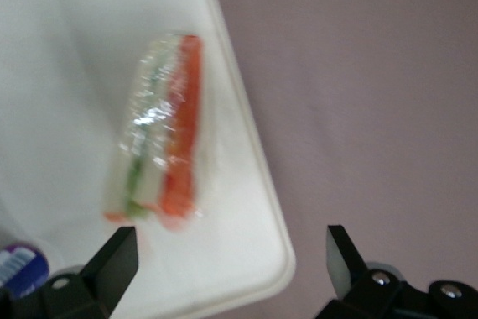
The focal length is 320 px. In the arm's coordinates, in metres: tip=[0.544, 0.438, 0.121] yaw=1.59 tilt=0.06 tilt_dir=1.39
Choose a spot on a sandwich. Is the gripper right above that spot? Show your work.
Sandwich: pixel (163, 129)
Going straight down, the gripper lands at: (236, 158)
Offset right in the picture ~ -0.043 m
Offset up in the picture ~ 0.040 m
Picture right, in the arm's axes = (cos(yaw), sin(yaw)) = (cos(1.59), sin(1.59)) = (-0.019, 1.000)
Picture up, in the arm's axes = (-sin(yaw), cos(yaw)) = (-1.000, -0.019)
Move = offset right * picture right + offset up * picture up = -0.043 * (-0.019, 1.000) + 0.040 * (-1.000, -0.019) = (-0.039, -0.044) m
Target = tip + move = (0.544, 0.438) + (-0.039, -0.044) = (0.505, 0.394) m
Length of the move = sqrt((-0.039)**2 + (-0.044)**2) = 0.059 m
Lined up (within 0.02 m)? 0.059 >= 0.02, so no
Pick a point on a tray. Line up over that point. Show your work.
Tray: pixel (67, 16)
Going straight down, the gripper lands at: (236, 158)
Offset right in the picture ~ -0.132 m
Offset up in the picture ~ 0.123 m
Picture right, in the arm's axes = (cos(yaw), sin(yaw)) = (cos(1.59), sin(1.59)) = (-0.019, 1.000)
Picture up, in the arm's axes = (-sin(yaw), cos(yaw)) = (-1.000, -0.019)
Move = offset right * picture right + offset up * picture up = -0.132 * (-0.019, 1.000) + 0.123 * (-1.000, -0.019) = (-0.120, -0.134) m
Target = tip + move = (0.544, 0.438) + (-0.120, -0.134) = (0.424, 0.304) m
Length of the move = sqrt((-0.120)**2 + (-0.134)**2) = 0.180 m
Lined up before moving (within 0.02 m)? 0.180 >= 0.02, so no
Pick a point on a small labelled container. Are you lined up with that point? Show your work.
Small labelled container: pixel (13, 264)
Going straight down, the gripper lands at: (236, 158)
Offset right in the picture ~ -0.182 m
Offset up in the picture ~ -0.075 m
Picture right, in the arm's axes = (cos(yaw), sin(yaw)) = (cos(1.59), sin(1.59)) = (-0.019, 1.000)
Picture up, in the arm's axes = (-sin(yaw), cos(yaw)) = (-1.000, -0.019)
Move = offset right * picture right + offset up * picture up = -0.182 * (-0.019, 1.000) + (-0.075) * (-1.000, -0.019) = (0.078, -0.181) m
Target = tip + move = (0.544, 0.438) + (0.078, -0.181) = (0.622, 0.257) m
Length of the move = sqrt(0.078**2 + (-0.181)**2) = 0.197 m
Lined up (within 0.02 m)? 0.197 >= 0.02, so no
